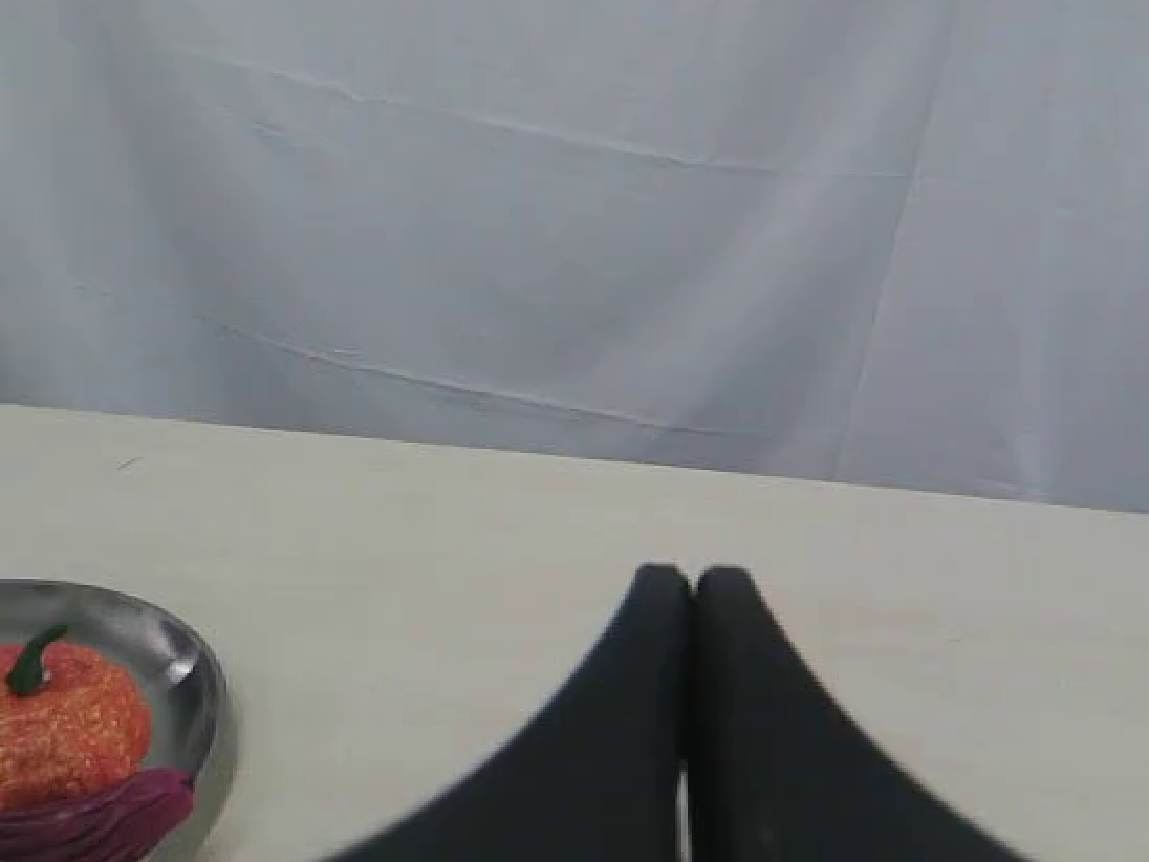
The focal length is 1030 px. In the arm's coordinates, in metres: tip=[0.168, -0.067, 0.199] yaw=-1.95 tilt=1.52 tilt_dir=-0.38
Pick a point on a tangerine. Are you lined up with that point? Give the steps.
Tangerine: pixel (66, 722)
Where the gripper would land if lowered straight down: below the image
Error right in the image ~ -0.204 m
Error up in the image ~ 0.192 m
Image right, in the arm's axes = (cos(yaw), sin(yaw)) = (cos(-1.95), sin(-1.95)) = (-0.370, -0.929)
Image up, in the arm's axes = (-sin(yaw), cos(yaw)) = (0.929, -0.370)
Move = error right * image right + error up * image up = -0.204 * (-0.370, -0.929) + 0.192 * (0.929, -0.370) = (0.254, 0.118) m
Goal = tip + move = (0.168, -0.067) + (0.254, 0.118) = (0.422, 0.051) m
Distance to move = sqrt(0.254**2 + 0.118**2) = 0.280 m
Lined up (within 0.02 m)? 0.280 >= 0.02, so no
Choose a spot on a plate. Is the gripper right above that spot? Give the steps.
Plate: pixel (179, 680)
Where the gripper would land if lowered straight down: below the image
Error right in the image ~ -0.200 m
Error up in the image ~ 0.264 m
Image right, in the arm's axes = (cos(yaw), sin(yaw)) = (cos(-1.95), sin(-1.95)) = (-0.370, -0.929)
Image up, in the arm's axes = (-sin(yaw), cos(yaw)) = (0.929, -0.370)
Move = error right * image right + error up * image up = -0.200 * (-0.370, -0.929) + 0.264 * (0.929, -0.370) = (0.319, 0.088) m
Goal = tip + move = (0.168, -0.067) + (0.319, 0.088) = (0.487, 0.021) m
Distance to move = sqrt(0.319**2 + 0.088**2) = 0.331 m
Lined up (within 0.02 m)? 0.331 >= 0.02, so no
